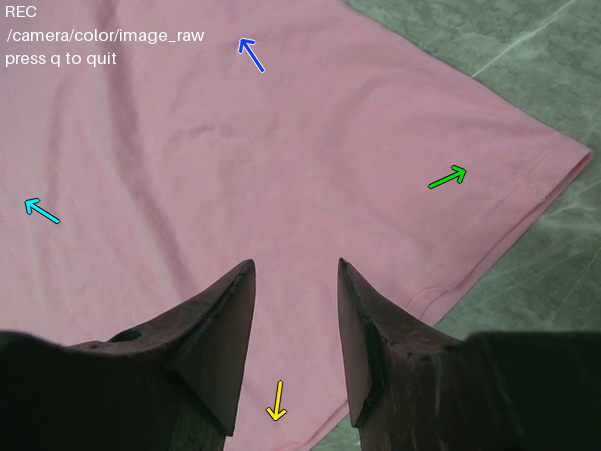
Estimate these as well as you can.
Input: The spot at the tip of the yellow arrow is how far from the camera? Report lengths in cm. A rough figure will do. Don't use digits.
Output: Thirty centimetres
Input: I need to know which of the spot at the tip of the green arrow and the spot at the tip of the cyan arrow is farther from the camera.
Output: The spot at the tip of the cyan arrow
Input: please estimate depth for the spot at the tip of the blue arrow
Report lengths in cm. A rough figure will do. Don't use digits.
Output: Twenty-six centimetres
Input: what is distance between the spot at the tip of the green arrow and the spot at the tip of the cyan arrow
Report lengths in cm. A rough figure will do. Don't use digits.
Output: Thirty-seven centimetres
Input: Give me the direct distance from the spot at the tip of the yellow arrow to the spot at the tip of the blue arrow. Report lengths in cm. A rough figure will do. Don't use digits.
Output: Twenty-nine centimetres
